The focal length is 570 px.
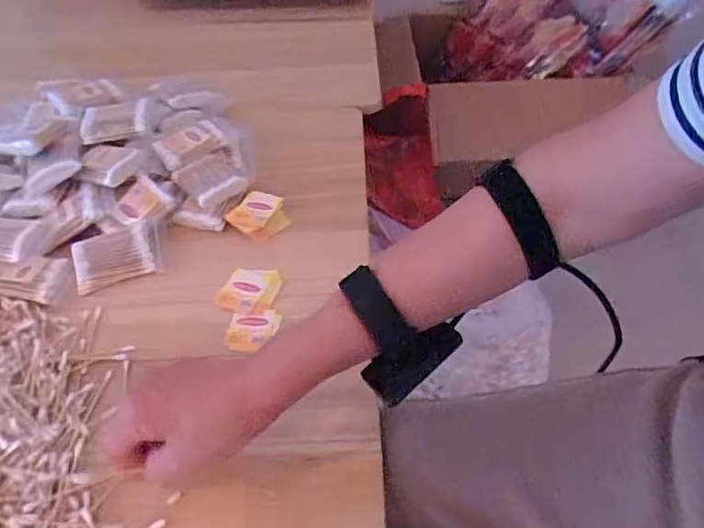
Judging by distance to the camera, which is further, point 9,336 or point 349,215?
point 349,215

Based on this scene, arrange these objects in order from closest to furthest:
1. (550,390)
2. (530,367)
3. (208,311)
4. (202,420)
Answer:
(202,420), (550,390), (208,311), (530,367)

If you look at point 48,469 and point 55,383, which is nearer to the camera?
point 48,469

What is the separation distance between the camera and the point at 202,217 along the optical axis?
1.987 feet

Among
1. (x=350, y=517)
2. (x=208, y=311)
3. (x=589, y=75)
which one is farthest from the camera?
(x=589, y=75)

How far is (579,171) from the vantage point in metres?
0.324

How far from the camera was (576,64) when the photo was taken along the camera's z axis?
113.5 cm

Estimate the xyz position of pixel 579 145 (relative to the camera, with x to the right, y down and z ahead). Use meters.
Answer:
(0.130, -0.068, 0.324)

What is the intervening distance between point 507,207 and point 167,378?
9.51 inches

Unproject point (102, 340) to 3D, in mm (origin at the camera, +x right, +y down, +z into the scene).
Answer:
(-224, 69, 521)

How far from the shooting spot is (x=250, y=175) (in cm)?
66.2

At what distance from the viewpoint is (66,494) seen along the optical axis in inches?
16.06

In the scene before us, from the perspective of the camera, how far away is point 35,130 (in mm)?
643

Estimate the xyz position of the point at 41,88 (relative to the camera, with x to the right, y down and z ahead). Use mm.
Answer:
(-434, -246, 812)

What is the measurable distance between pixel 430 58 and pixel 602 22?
39.4cm

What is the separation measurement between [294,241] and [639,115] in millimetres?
365

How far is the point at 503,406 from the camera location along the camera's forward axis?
46.4 centimetres

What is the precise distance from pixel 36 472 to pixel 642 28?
1.183 m

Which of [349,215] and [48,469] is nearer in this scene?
[48,469]

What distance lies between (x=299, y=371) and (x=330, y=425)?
0.409ft

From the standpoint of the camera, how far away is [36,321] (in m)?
0.528

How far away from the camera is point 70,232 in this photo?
1.931 feet

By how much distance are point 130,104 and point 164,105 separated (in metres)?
0.043
